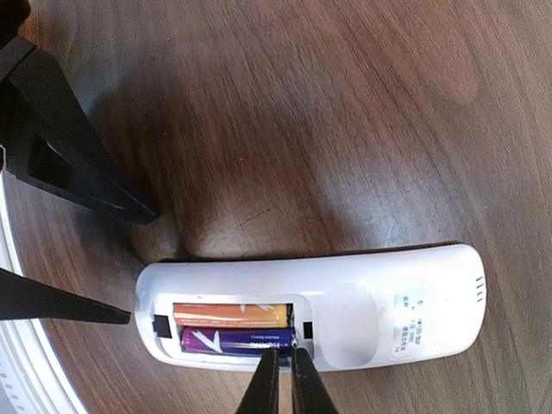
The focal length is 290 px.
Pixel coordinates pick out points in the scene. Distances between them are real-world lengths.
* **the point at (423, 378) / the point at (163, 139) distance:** 16 centimetres.
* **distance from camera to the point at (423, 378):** 11 centimetres.
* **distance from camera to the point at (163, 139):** 12 centimetres.
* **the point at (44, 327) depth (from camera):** 14 centimetres.
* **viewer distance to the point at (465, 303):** 9 centimetres.
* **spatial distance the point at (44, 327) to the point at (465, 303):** 23 centimetres.
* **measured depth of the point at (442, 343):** 9 centimetres.
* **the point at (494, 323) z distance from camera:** 10 centimetres.
